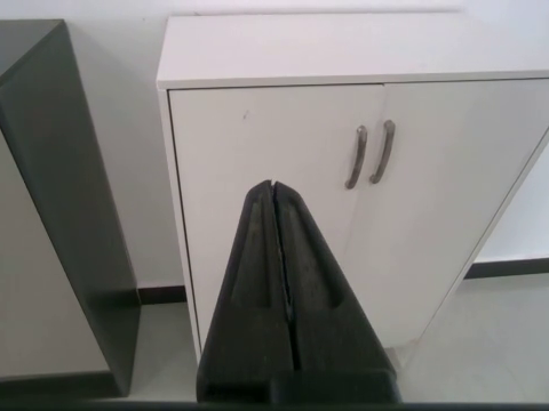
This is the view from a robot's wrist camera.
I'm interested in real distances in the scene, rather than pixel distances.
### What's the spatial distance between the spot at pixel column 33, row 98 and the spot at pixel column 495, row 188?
Around 66.8 cm.

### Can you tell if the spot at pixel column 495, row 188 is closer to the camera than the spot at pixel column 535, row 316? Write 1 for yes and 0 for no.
1

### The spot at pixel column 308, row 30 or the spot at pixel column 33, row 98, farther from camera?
My answer is the spot at pixel column 308, row 30.

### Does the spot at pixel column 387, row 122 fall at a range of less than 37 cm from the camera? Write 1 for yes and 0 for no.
0

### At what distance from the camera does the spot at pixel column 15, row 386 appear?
Its depth is about 80.0 cm.

